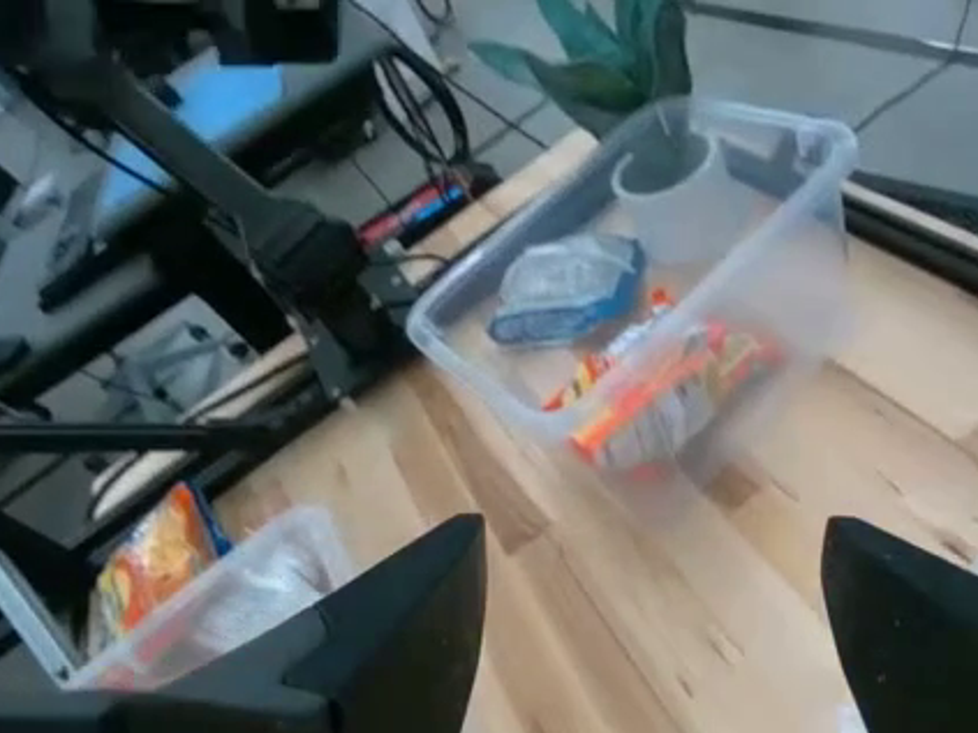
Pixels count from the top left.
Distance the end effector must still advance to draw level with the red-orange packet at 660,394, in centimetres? Estimated 29.5 centimetres.
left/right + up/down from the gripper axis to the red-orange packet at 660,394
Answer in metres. Go 0.029 metres right and 0.075 metres down.
